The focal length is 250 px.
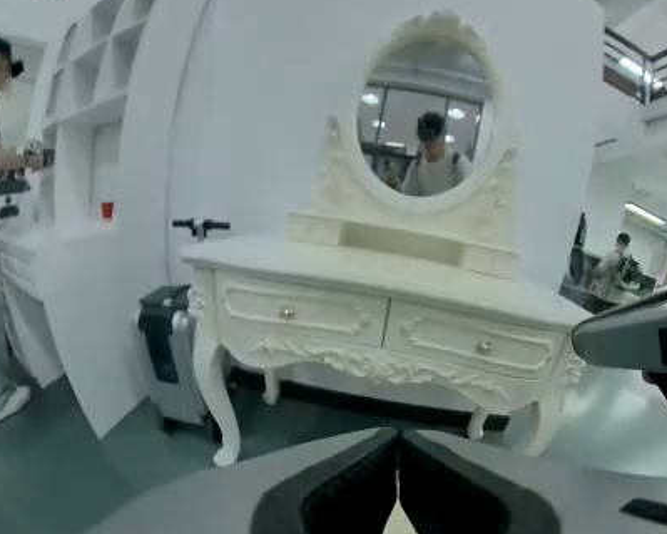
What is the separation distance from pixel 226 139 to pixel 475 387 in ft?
3.73

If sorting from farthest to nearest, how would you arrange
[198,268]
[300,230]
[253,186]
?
[253,186]
[300,230]
[198,268]

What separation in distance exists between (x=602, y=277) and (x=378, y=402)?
3.56 m

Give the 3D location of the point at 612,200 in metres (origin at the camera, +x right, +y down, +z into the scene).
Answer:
(3.787, -1.164, 2.221)

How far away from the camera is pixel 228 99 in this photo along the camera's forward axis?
35.73 inches

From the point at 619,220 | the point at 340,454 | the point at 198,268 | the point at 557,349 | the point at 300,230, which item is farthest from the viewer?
the point at 619,220

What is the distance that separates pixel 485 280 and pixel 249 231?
82.6cm

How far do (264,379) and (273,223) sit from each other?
28.03 inches

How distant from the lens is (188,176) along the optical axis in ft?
3.32

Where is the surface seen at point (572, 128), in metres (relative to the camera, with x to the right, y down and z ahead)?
(0.780, -0.533, 0.594)

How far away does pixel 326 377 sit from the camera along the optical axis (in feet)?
3.52

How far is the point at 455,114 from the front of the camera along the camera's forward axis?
2.392ft

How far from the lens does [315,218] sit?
763 millimetres

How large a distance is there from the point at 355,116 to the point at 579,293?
11.979ft

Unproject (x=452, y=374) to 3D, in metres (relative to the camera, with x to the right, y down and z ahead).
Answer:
(0.245, 0.225, 0.459)

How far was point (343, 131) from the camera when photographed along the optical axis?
0.80 metres

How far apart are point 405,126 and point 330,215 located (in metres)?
0.40

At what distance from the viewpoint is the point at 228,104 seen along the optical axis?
0.91 m

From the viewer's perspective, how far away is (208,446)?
2.739 ft

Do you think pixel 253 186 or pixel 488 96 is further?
pixel 253 186

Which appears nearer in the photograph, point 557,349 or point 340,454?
point 340,454

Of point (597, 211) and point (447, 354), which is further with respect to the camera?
point (597, 211)

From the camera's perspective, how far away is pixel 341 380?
1.06 metres
